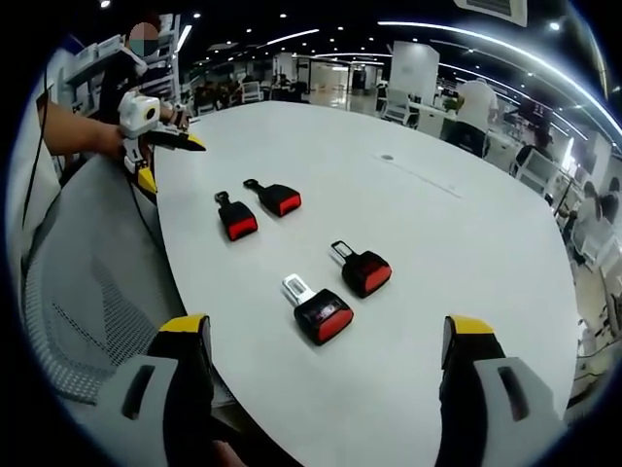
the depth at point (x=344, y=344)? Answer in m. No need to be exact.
0.21m
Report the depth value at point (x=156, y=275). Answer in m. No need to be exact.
0.26m
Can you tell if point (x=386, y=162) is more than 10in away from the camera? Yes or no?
yes
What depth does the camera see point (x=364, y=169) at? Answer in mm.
566mm
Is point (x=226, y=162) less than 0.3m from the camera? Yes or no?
no
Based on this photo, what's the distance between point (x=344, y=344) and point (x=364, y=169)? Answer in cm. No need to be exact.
49cm
